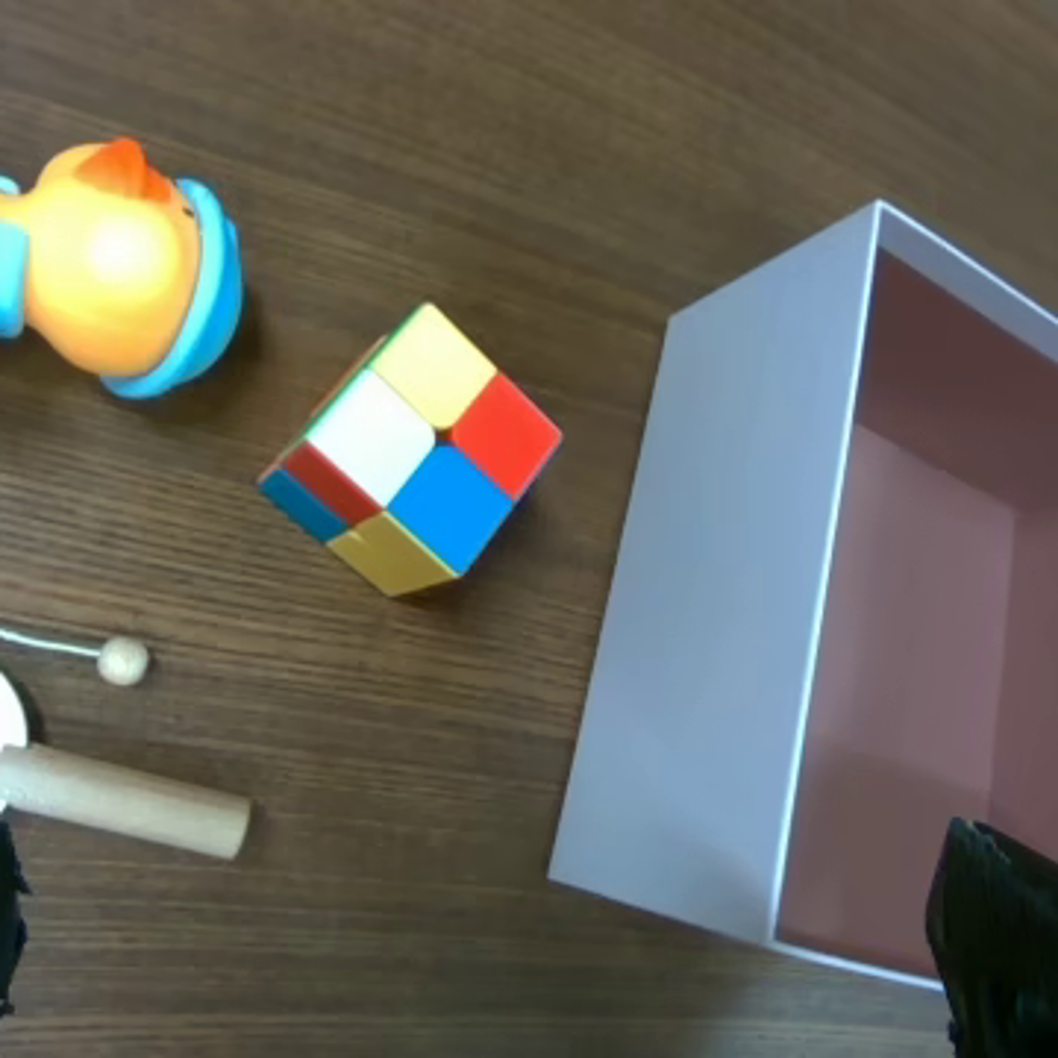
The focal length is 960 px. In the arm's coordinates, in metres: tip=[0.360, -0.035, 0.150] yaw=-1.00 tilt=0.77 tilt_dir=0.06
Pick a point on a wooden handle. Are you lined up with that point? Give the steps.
Wooden handle: pixel (113, 797)
Where the gripper would land, going straight down: (201, 780)
Offset right in the picture ~ -0.020 m
Offset up in the picture ~ -0.004 m
Picture right, in the arm's axes = (cos(yaw), sin(yaw)) = (cos(-1.00), sin(-1.00)) = (0.540, -0.841)
Picture up, in the arm's axes = (-sin(yaw), cos(yaw)) = (0.841, 0.540)
Move = offset right * picture right + offset up * picture up = -0.020 * (0.540, -0.841) + (-0.004) * (0.841, 0.540) = (-0.014, 0.015) m
New position = tip + move = (0.360, -0.035) + (-0.014, 0.015) = (0.346, -0.020) m
Distance to move = sqrt((-0.014)**2 + 0.015**2) = 0.021 m
Lined up (within 0.02 m)? 0.021 >= 0.02, so no
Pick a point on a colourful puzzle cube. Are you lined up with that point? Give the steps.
Colourful puzzle cube: pixel (401, 480)
Where the gripper would land, going straight down: (201, 780)
Offset right in the picture ~ 0.036 m
Offset up in the picture ~ 0.071 m
Picture right, in the arm's axes = (cos(yaw), sin(yaw)) = (cos(-1.00), sin(-1.00)) = (0.540, -0.841)
Picture up, in the arm's axes = (-sin(yaw), cos(yaw)) = (0.841, 0.540)
Move = offset right * picture right + offset up * picture up = 0.036 * (0.540, -0.841) + 0.071 * (0.841, 0.540) = (0.079, 0.008) m
New position = tip + move = (0.360, -0.035) + (0.079, 0.008) = (0.439, -0.027) m
Distance to move = sqrt(0.079**2 + 0.008**2) = 0.079 m
Lined up (within 0.02 m)? 0.079 >= 0.02, so no
